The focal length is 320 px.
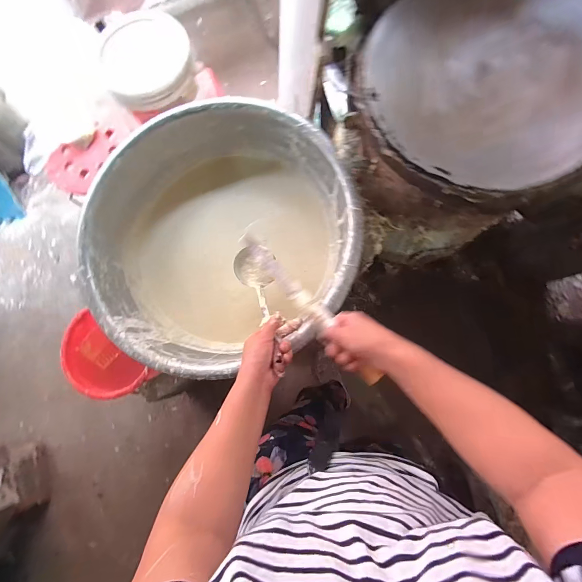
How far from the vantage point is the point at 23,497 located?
1.183 m

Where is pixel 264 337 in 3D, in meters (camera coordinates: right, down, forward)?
(-0.041, 0.072, 0.497)

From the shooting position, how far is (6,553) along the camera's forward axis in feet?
3.895

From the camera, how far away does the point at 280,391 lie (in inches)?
50.60

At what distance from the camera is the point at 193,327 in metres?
0.771

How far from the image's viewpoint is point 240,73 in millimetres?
1722

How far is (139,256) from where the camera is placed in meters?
0.767

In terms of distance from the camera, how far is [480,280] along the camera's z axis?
1290 mm

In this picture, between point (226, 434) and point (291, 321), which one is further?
point (291, 321)

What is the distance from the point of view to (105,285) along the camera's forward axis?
0.667 m

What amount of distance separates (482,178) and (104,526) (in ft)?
5.504

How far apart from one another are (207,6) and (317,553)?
2.126 meters

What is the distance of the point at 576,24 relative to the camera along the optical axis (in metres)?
0.475

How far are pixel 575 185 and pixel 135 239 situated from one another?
103.3 cm

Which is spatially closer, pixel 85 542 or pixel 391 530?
pixel 391 530

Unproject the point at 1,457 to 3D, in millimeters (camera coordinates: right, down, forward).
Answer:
(-1251, 721, 1375)

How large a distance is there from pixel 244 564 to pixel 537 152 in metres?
0.600

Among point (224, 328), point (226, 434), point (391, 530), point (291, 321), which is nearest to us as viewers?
point (391, 530)

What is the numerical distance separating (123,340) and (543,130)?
2.533ft

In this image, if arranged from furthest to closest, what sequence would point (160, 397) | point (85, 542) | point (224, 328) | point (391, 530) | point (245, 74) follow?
point (245, 74) > point (85, 542) > point (160, 397) > point (224, 328) > point (391, 530)

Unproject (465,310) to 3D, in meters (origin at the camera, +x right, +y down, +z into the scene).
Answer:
(0.714, 0.078, 1.299)

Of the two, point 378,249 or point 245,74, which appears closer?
point 378,249

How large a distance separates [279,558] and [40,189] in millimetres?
1858
